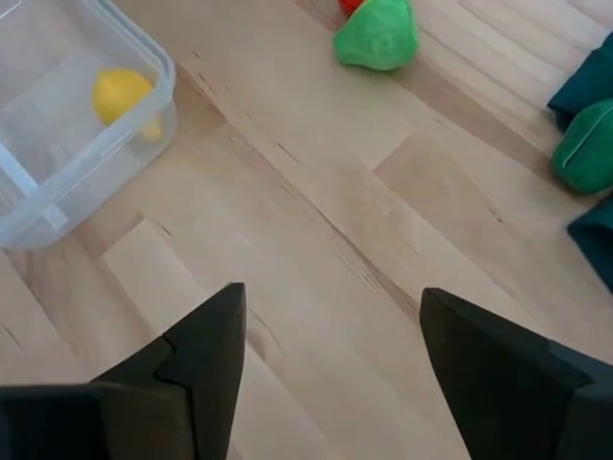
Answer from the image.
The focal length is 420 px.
**Question:** Point column 46, row 132 closer than 0.22 m to the lens? (yes/no)
**Answer:** no

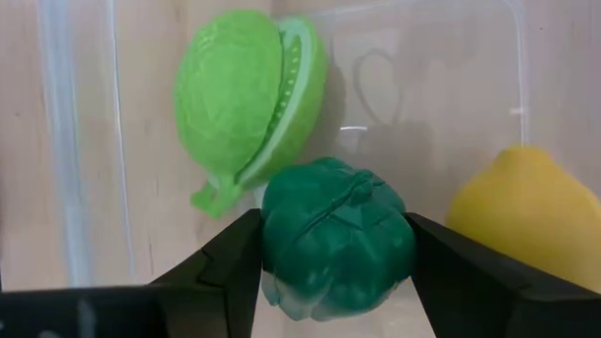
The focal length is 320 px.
**Question:** Point column 152, row 264 closer than 0.09 m to the lens? (yes/no)
**Answer:** no

